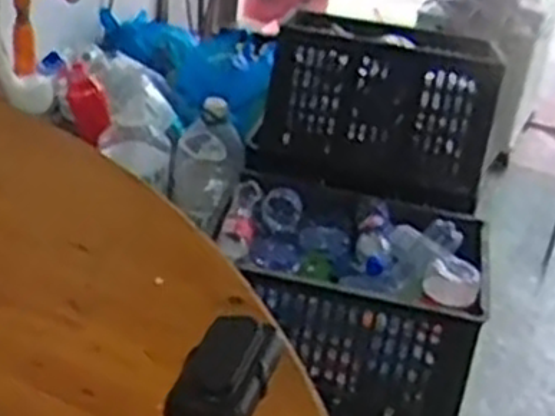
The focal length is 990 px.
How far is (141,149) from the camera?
209.9cm

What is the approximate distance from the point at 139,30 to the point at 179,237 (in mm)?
1966

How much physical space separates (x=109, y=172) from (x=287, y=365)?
0.298m

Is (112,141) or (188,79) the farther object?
(188,79)

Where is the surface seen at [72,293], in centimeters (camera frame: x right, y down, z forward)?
(-14.8, 6.1, 70.7)

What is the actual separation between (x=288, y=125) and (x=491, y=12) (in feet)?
2.929

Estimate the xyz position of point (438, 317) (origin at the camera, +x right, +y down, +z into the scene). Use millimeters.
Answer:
(261, 178, 1625)

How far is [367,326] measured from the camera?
1663mm

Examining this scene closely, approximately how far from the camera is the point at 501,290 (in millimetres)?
2247

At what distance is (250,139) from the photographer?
1987mm

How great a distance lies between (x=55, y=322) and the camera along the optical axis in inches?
26.50

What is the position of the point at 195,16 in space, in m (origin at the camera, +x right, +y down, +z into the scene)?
(-0.244, -0.571, 2.911)

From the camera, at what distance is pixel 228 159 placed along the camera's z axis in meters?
2.019

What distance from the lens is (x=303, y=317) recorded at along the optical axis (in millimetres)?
1678

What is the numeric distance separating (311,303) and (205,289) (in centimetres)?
94.2

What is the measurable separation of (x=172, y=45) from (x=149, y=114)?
535mm

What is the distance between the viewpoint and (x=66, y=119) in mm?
2204

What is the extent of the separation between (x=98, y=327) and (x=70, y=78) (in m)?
1.602

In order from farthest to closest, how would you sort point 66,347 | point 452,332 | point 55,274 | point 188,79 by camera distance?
point 188,79
point 452,332
point 55,274
point 66,347

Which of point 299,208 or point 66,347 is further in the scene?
point 299,208

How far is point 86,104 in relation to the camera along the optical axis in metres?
2.219

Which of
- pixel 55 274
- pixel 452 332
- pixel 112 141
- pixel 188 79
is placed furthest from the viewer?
pixel 188 79

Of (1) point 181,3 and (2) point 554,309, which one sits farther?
(1) point 181,3
